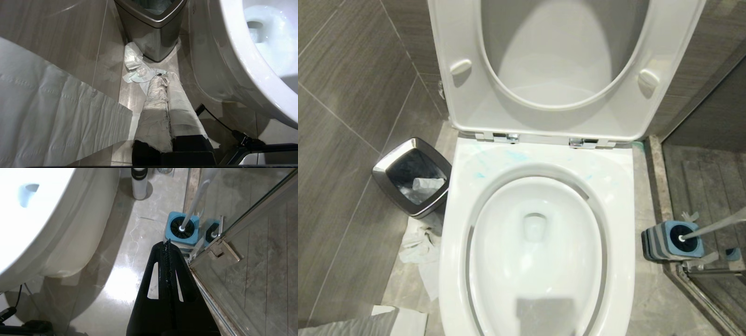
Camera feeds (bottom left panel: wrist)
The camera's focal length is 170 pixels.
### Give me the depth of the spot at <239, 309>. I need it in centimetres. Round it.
62

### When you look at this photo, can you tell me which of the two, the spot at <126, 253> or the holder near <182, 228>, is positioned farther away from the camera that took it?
spot at <126, 253>

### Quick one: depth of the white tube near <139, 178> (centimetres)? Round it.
65

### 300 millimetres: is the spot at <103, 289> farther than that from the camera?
yes

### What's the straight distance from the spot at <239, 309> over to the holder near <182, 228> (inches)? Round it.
14

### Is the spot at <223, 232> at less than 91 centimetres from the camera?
yes

